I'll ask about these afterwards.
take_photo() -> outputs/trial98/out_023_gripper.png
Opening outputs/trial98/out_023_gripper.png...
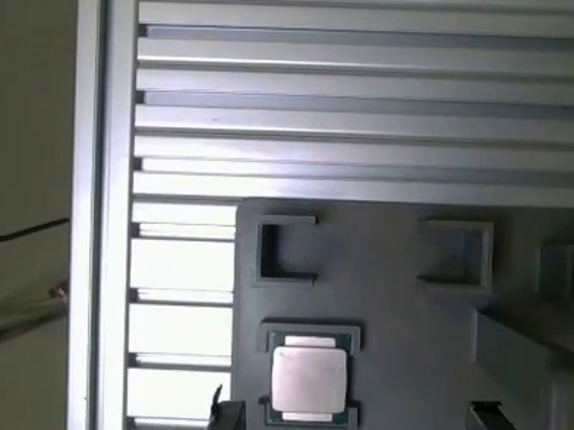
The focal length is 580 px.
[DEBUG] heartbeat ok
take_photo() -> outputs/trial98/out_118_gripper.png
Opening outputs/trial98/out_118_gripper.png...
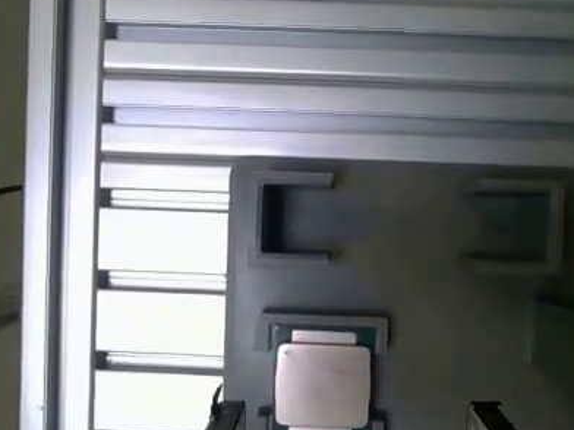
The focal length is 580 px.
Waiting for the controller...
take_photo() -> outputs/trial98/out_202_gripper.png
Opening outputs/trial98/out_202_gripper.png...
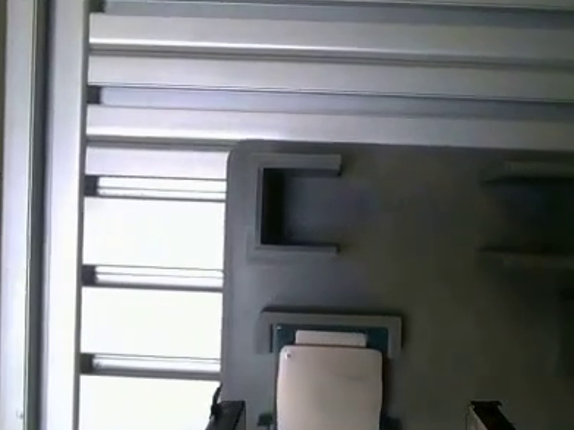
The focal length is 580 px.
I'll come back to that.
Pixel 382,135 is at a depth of 250mm.
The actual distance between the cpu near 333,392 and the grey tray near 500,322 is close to 77mm.
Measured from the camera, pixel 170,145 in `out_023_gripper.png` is 351mm away.
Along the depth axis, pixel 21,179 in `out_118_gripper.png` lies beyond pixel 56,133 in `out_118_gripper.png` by 851mm.
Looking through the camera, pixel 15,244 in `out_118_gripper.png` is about 1136mm away.
